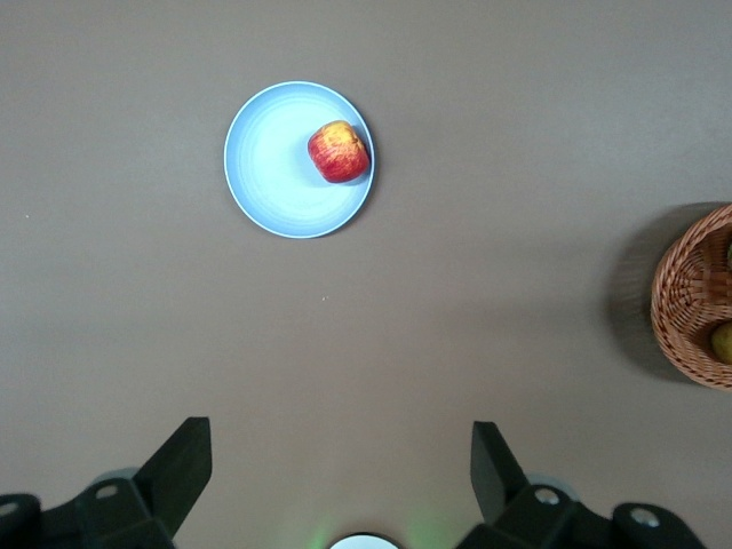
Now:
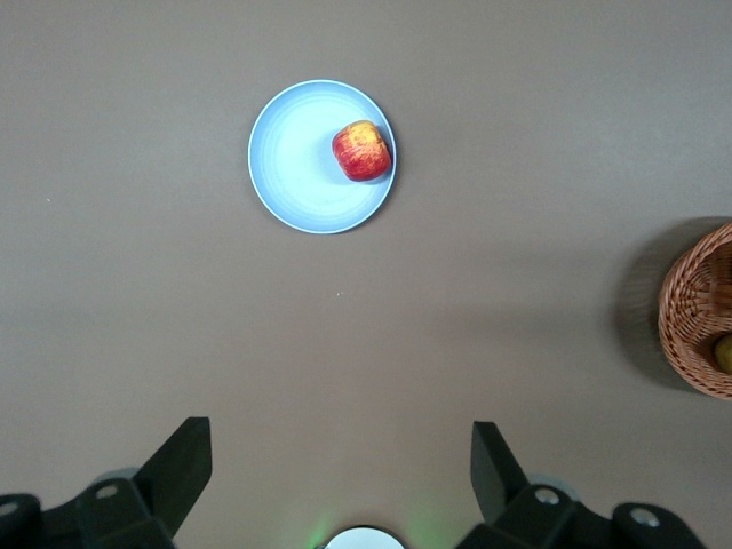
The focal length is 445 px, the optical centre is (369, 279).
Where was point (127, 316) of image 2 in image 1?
[112, 330]
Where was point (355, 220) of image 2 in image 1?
[336, 222]
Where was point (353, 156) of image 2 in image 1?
[329, 157]
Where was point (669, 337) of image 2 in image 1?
[663, 329]
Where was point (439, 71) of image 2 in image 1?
[414, 67]
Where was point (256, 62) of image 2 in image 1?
[228, 66]
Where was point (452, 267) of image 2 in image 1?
[438, 266]
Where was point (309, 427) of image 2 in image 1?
[301, 435]
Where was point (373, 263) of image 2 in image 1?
[357, 266]
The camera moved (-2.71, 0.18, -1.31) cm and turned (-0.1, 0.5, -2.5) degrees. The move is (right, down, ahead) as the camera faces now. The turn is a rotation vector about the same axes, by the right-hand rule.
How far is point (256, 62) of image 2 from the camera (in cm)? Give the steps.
In image 1: (228, 66)
Lens distortion: small
With the camera's turn undone = (228, 66) rotated by (0.1, -0.5, 2.5) degrees = (233, 58)
Shift in x = 233 - 256 = -23 px
Pixels from centre = 233 - 369 = -136 px
Depth = (focal length * move right - pixels from centre * move ahead) / shift = (445 * (-2.71) - (-136) * (-1.31)) / (-23) = (-1205.95 - 178.16) / (-23) = -1384.11 / (-23) = 60.2 cm
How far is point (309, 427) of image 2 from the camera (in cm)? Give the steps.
In image 1: (301, 435)
Lens distortion: small
With the camera's turn undone = (301, 435) rotated by (0.1, -0.5, 2.5) degrees = (290, 431)
Shift in x = 290 - 309 = -19 px
Pixels from centre = 290 - 369 = -79 px
Depth = (focal length * move right - pixels from centre * move ahead) / shift = (445 * (-2.71) - (-79) * (-1.31)) / (-19) = (-1205.95 - 103.49) / (-19) = -1309.44 / (-19) = 68.9 cm
